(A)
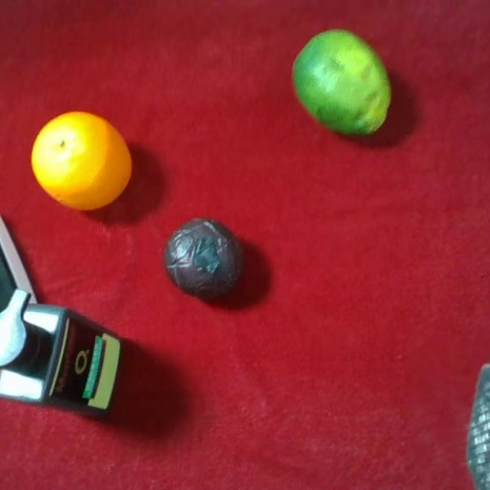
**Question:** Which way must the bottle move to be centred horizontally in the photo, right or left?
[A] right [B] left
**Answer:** A

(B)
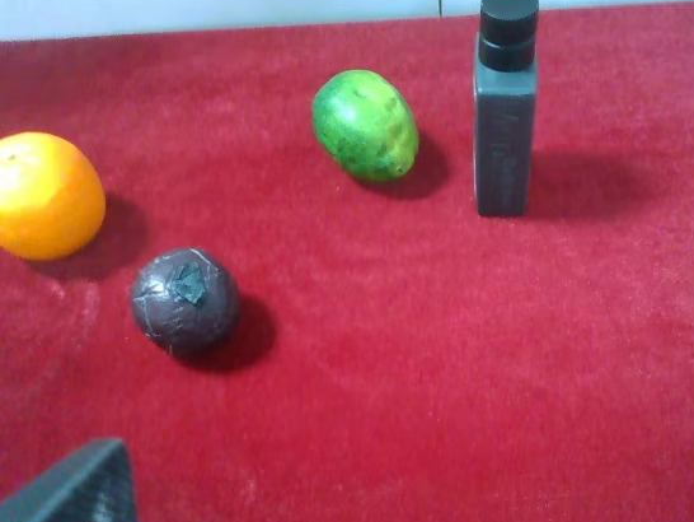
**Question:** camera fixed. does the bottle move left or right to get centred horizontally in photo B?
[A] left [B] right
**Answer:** A

